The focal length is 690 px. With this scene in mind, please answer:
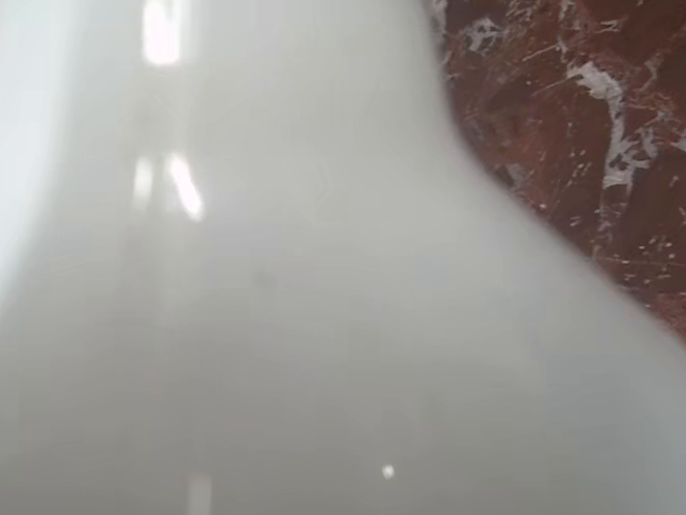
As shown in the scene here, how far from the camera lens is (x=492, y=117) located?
17.80 inches

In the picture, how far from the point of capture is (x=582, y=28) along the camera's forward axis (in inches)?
17.48

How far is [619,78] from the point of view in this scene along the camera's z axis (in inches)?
16.20

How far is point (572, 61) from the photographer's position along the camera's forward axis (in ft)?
1.430

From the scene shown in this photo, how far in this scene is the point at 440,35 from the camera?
0.518 metres

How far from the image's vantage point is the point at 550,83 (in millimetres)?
439
